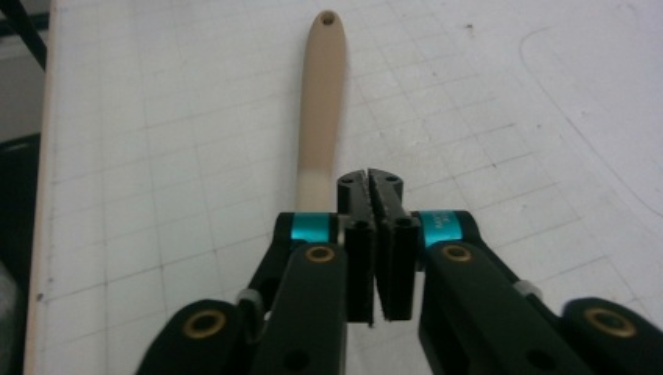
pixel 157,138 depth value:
0.174 m
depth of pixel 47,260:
0.146 m
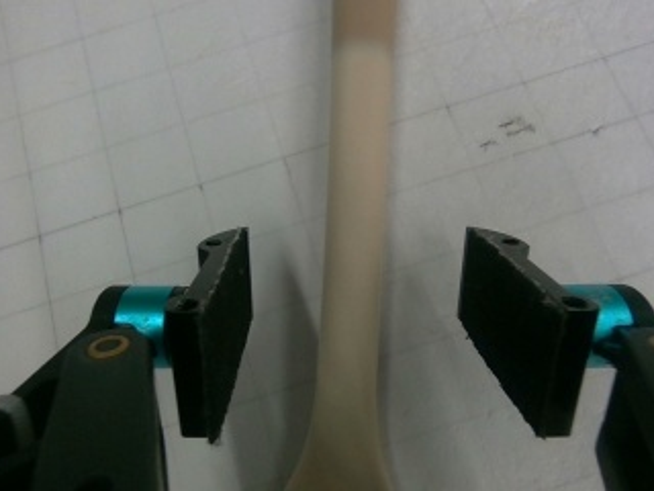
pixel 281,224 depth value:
0.113 m
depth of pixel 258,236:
0.113 m
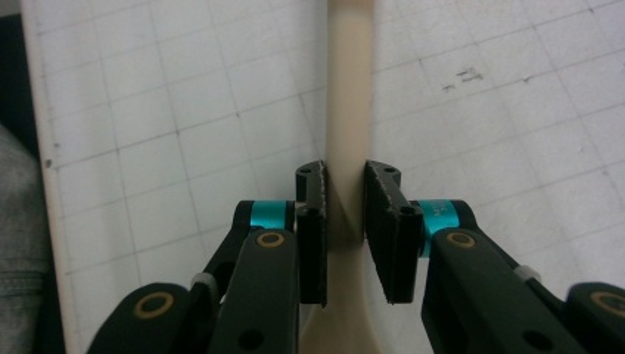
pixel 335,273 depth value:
0.090 m
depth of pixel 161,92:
0.119 m
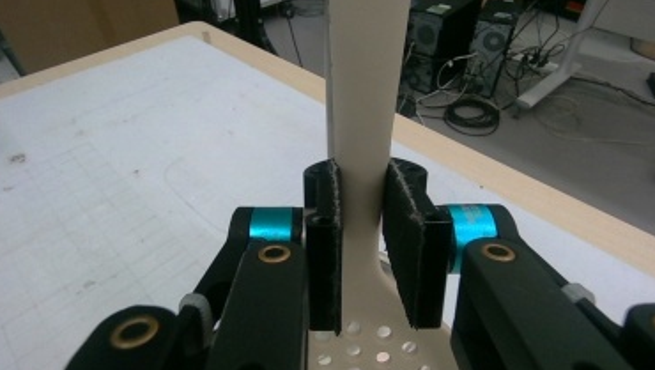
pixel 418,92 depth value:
1.725 m
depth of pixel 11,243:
0.354 m
